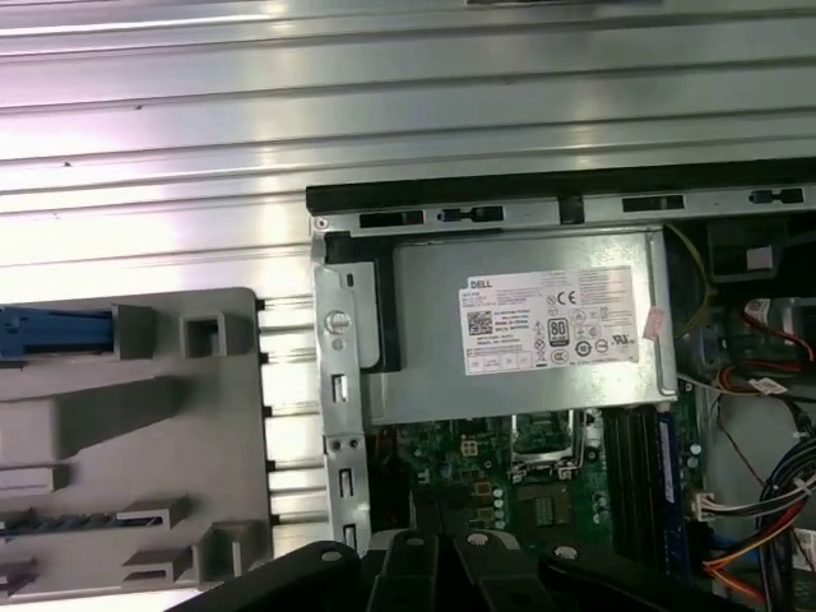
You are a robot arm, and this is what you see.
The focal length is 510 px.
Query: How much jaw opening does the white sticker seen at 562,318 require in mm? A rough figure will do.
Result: About 42 mm
